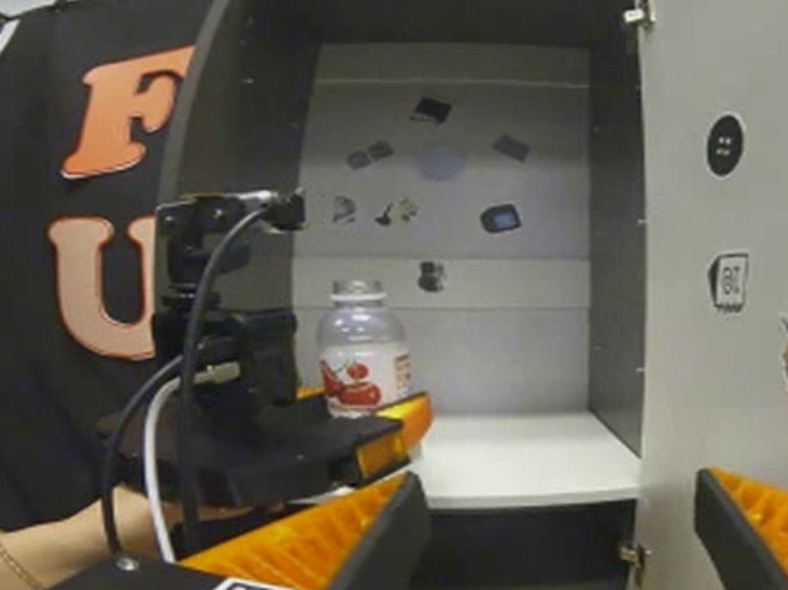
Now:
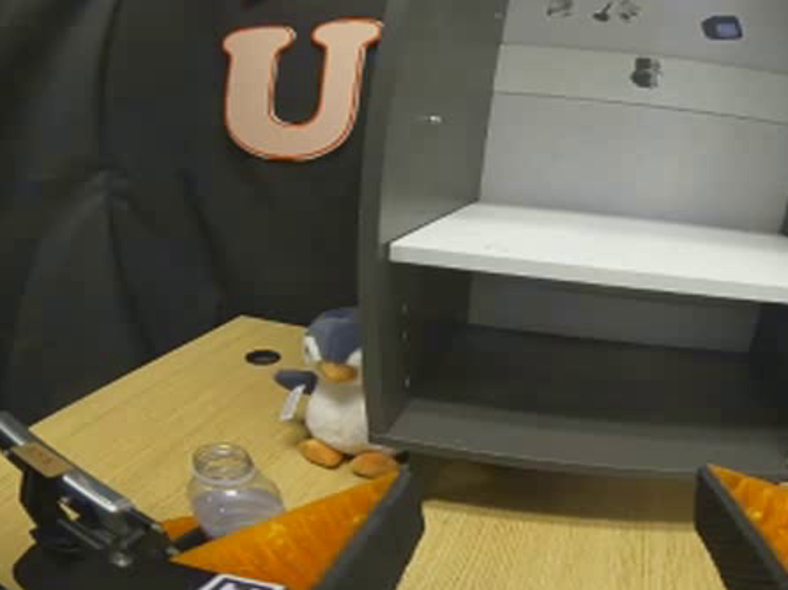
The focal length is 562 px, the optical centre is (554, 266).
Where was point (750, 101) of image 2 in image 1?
[534, 292]
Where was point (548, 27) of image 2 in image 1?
[335, 235]
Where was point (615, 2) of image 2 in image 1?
[395, 203]
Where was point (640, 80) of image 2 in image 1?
[426, 285]
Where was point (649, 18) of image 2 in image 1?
[429, 217]
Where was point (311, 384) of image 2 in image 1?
hidden
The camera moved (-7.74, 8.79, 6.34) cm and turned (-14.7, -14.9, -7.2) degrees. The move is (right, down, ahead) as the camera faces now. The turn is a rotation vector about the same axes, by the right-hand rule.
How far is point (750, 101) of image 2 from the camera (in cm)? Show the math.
Same point in image 1: (534, 292)
Lens distortion: too large to triangulate
Depth ≈ 69.3 cm
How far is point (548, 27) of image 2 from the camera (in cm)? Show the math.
Same point in image 1: (335, 235)
Lens distortion: too large to triangulate
Depth ≈ 70.0 cm
